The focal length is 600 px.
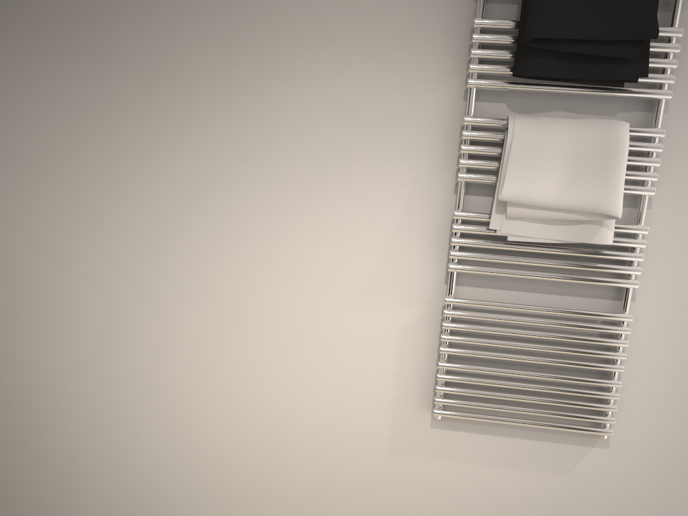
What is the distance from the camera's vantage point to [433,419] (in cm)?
167

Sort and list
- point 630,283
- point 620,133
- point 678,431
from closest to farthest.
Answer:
point 620,133, point 630,283, point 678,431

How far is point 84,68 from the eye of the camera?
5.21 feet

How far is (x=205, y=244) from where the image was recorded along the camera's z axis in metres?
1.65

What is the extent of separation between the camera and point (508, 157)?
142 centimetres

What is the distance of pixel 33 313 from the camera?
1756mm

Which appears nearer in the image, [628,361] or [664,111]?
[664,111]

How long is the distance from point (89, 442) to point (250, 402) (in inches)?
21.2

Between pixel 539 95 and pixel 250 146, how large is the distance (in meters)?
0.74

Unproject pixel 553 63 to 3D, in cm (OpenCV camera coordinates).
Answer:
(48, -40, 136)

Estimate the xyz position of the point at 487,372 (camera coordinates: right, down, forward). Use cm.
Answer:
(38, 36, 158)

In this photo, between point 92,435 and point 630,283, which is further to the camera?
point 92,435

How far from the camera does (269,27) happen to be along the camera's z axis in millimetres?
1509

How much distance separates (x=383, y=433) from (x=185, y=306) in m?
0.67

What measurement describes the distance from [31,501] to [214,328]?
875mm

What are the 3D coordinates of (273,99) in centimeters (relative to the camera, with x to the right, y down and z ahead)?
(-18, -36, 155)

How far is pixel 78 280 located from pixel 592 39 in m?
1.48

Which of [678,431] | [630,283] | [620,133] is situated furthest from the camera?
[678,431]

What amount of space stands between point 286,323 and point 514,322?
0.62 meters

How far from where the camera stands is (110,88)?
62.6 inches

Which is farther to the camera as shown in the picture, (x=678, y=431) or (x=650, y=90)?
(x=678, y=431)

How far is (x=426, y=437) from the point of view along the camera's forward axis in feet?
5.53

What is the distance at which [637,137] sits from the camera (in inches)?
57.4
